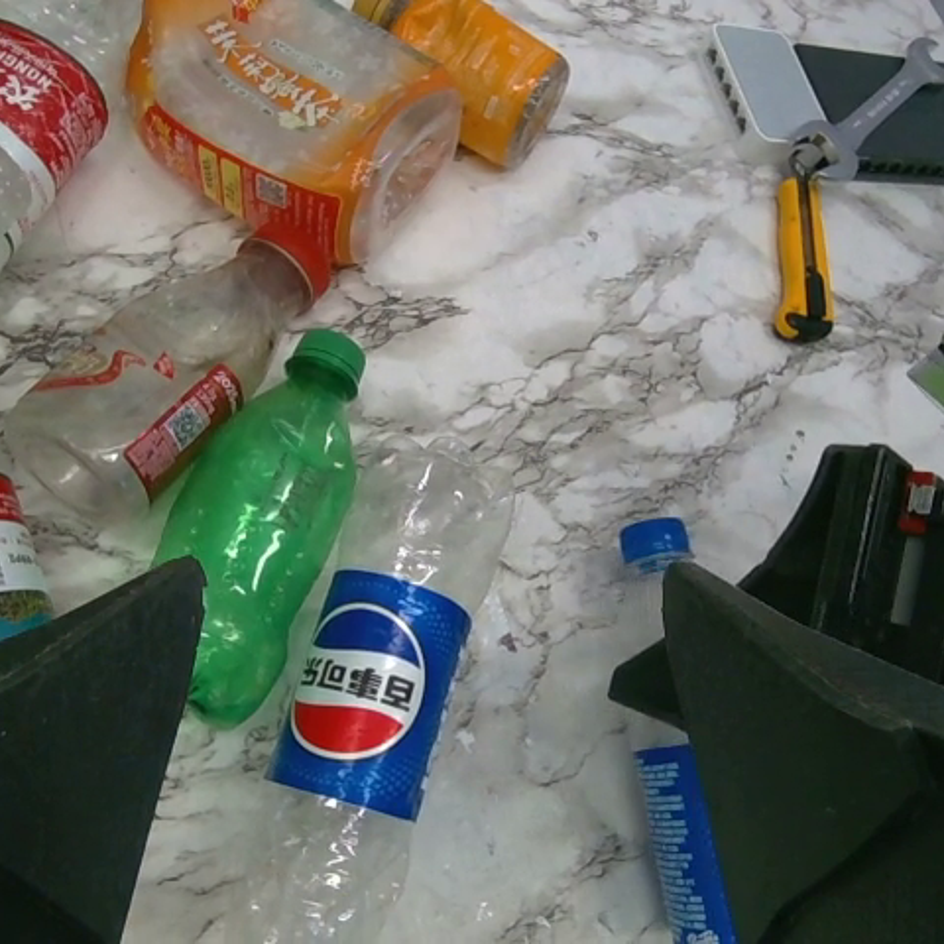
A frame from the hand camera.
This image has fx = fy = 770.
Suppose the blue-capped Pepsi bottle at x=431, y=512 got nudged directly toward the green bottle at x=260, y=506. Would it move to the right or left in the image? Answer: Left
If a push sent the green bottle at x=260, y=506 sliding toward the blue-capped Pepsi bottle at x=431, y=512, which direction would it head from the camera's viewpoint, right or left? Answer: Right
